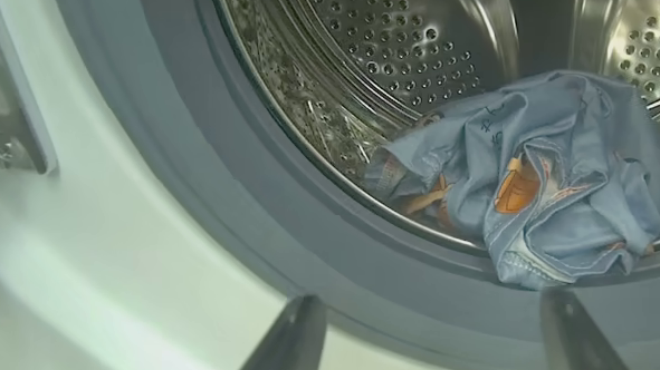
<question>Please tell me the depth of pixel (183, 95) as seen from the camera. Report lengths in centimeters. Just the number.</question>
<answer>18.1</answer>
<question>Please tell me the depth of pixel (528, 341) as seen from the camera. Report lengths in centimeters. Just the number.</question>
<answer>21.0</answer>
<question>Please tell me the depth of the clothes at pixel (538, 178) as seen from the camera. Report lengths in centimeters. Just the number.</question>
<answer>25.7</answer>
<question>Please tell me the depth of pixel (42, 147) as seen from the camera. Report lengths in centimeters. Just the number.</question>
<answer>19.5</answer>
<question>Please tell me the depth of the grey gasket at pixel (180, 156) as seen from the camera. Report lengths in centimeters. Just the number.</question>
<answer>19.0</answer>
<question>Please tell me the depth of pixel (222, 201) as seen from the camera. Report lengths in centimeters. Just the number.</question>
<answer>19.7</answer>
